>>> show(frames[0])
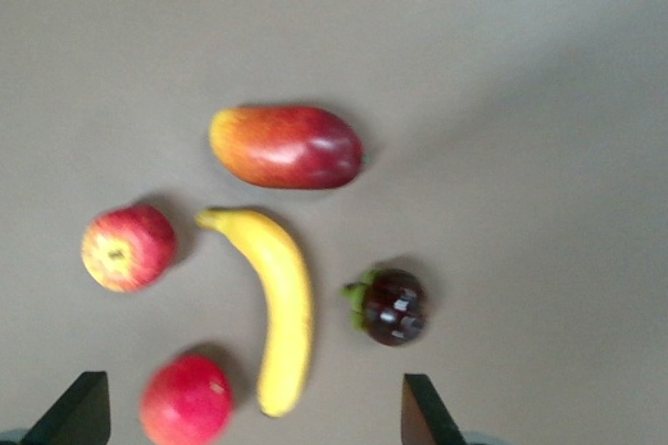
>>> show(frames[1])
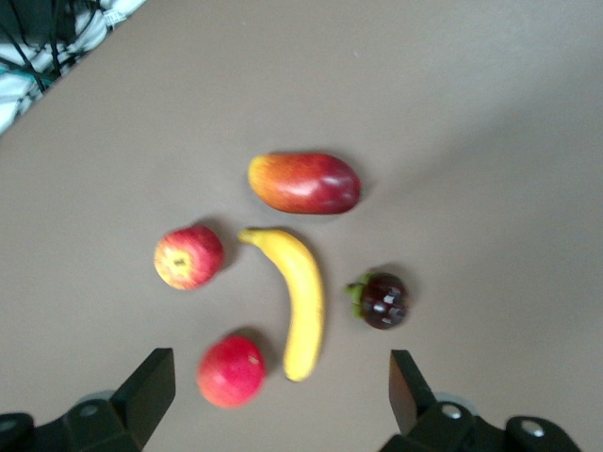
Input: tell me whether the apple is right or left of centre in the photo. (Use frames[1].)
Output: left
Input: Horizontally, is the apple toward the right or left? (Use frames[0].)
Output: left
